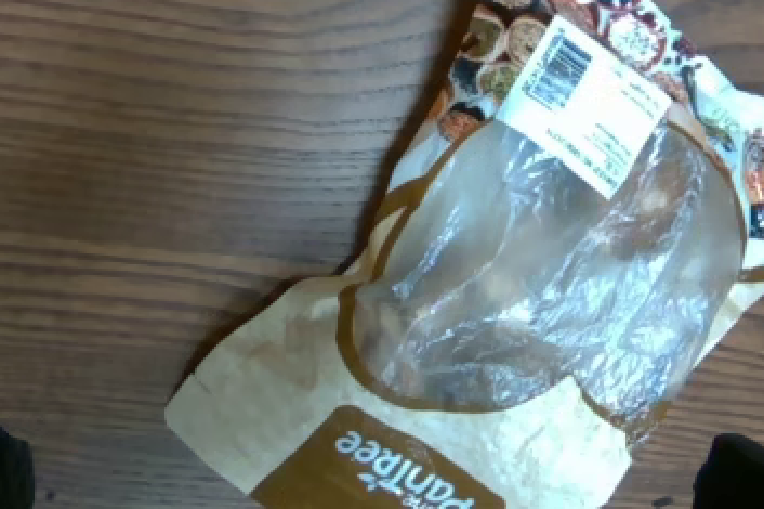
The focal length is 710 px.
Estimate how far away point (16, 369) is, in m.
0.26
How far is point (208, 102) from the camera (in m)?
0.26
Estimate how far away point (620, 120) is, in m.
0.22
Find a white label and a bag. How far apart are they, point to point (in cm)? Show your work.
White label: at (583, 105), depth: about 21.6 cm
Bag: at (425, 408), depth: about 22.1 cm
Offset in the image plane: about 10.6 cm
Depth offset = 22.1 - 21.6 = 0.5 cm
Distance = sqrt(offset in the image plane^2 + depth offset^2) = sqrt(10.6^2 + 0.5^2) = 10.6 cm
